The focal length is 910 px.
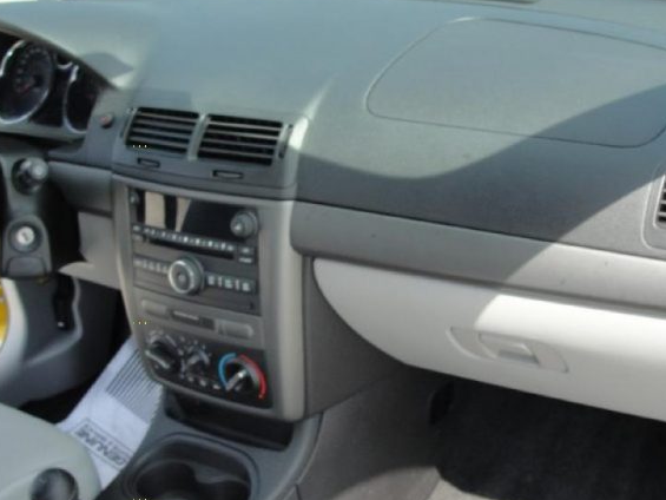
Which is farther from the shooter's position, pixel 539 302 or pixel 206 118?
pixel 206 118

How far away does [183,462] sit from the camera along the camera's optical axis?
6.33ft

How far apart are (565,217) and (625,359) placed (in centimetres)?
25

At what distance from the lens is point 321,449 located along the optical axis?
1.83 meters

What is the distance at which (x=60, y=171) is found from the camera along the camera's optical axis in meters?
1.98

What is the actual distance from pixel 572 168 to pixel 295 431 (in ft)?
2.65

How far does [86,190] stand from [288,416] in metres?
0.65

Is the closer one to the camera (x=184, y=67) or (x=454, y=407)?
(x=184, y=67)

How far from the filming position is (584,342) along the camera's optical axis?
140cm

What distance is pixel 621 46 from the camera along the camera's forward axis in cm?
149

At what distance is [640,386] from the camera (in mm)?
1432

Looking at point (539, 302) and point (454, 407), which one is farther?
point (454, 407)

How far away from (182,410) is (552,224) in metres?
1.00

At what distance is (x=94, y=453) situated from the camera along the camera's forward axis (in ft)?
7.29

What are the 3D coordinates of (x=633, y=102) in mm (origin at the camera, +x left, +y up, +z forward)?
(-450, 222, 1352)

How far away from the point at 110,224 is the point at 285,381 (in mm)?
548

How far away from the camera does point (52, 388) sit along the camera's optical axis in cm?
253

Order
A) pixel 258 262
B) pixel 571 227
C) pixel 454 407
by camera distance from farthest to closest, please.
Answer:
pixel 454 407
pixel 258 262
pixel 571 227

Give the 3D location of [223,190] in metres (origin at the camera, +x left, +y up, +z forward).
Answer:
(0.19, 0.10, 1.61)

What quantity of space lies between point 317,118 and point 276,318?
1.20ft

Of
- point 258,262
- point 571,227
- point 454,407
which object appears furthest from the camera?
point 454,407

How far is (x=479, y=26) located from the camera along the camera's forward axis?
1.65m

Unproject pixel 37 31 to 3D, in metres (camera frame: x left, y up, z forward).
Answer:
(0.60, 0.44, 1.88)
